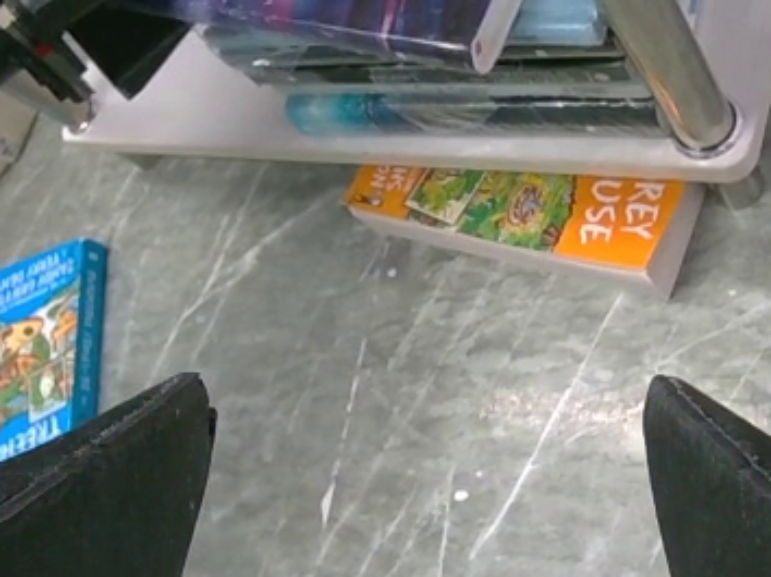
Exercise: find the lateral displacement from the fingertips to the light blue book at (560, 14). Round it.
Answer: 4 cm to the right
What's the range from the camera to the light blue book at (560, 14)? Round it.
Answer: ~31 cm
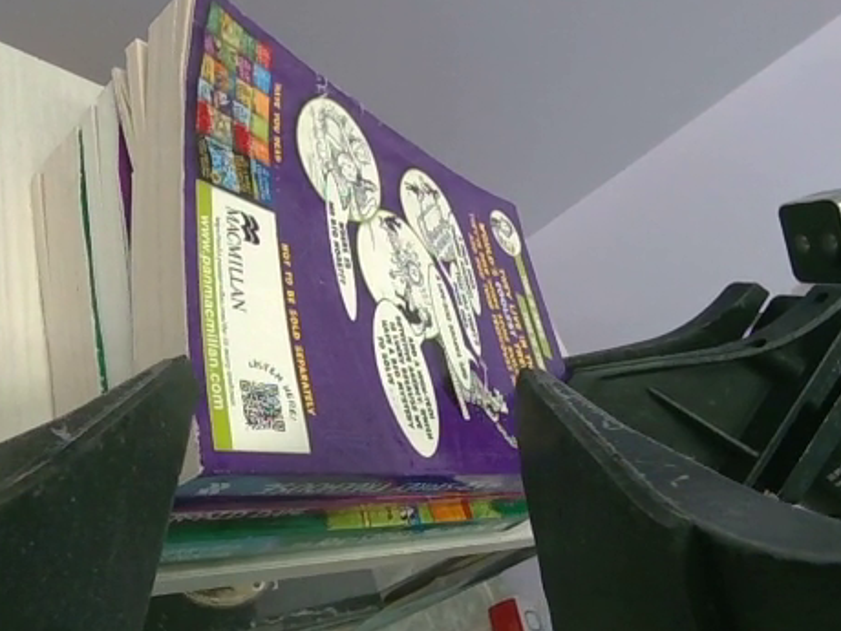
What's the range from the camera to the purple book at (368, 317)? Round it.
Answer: ~21 cm
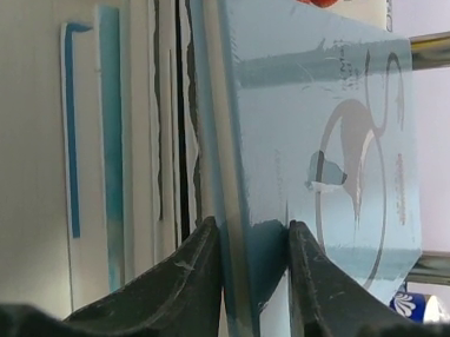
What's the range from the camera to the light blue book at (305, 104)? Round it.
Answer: ~17 cm
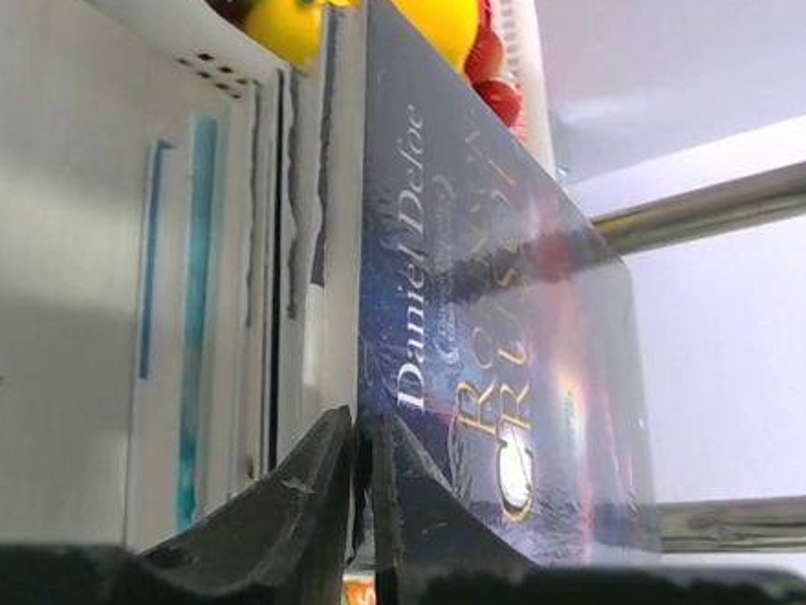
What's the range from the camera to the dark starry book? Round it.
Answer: ~21 cm
